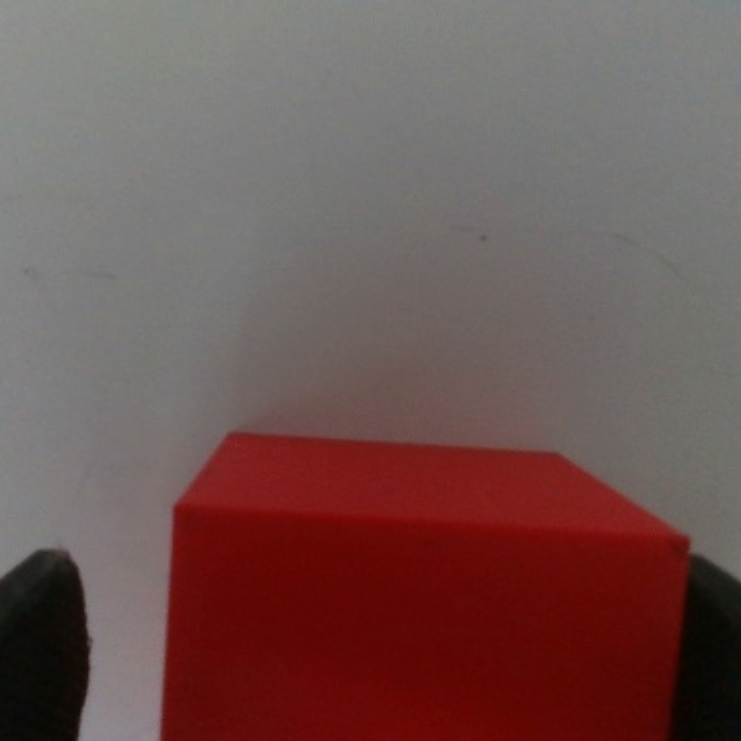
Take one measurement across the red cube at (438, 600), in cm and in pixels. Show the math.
Real span: about 5.3 cm
Edge pixels: (172, 585), (680, 614)
Span in pixels = sqrt((680 - 172)^2 + (614 - 585)^2) = 509 px
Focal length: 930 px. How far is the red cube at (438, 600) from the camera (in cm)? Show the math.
Depth = focal length * real span / span in pixels = 930 * 5.3 / 509 = 9.7 cm
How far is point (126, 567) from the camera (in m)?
0.14
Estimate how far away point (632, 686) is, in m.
0.10
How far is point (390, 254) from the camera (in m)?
0.14
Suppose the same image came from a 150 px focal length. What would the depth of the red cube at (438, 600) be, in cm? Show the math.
Depth = focal length * real span / span in pixels = 150 * 5.3 / 509 = 1.6 cm
